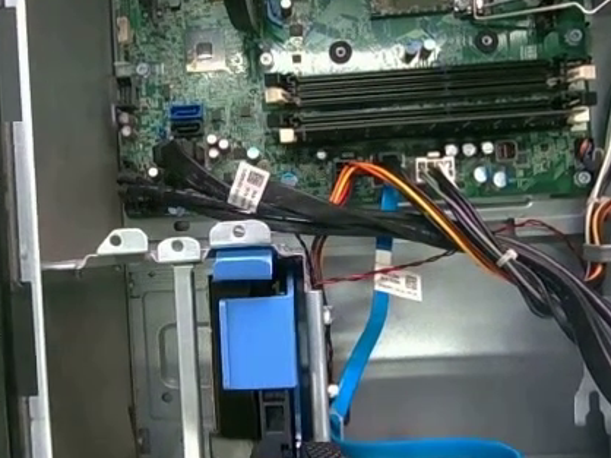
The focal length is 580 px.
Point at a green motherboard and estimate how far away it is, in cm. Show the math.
Position in the image: (357, 62)
Endpoints: (117, 43), (589, 43)
Apparent size = 589 - 117 = 472 px
True size ≈ 24.5 cm
Distance = focal length * true size / apparent size = 580 * 24.5 / 472 = 30.1 cm
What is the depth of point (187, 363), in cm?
17.1
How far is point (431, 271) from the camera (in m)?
0.317
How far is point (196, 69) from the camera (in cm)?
30.8
